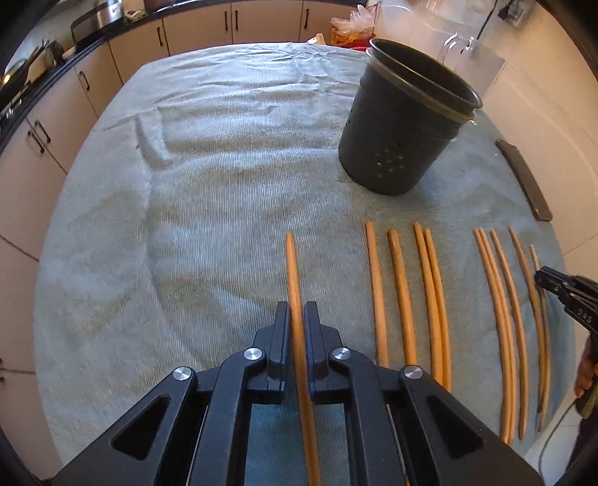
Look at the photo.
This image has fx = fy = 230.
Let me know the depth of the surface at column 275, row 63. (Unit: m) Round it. Roughly 0.25 meters.
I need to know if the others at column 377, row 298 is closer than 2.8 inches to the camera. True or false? False.
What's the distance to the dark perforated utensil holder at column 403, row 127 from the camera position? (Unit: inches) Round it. Roughly 4 inches.
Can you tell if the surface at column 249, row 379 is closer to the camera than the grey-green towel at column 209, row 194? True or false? True.
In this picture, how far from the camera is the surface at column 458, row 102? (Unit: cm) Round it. Roughly 8 centimeters.
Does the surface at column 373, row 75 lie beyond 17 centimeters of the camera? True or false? False.
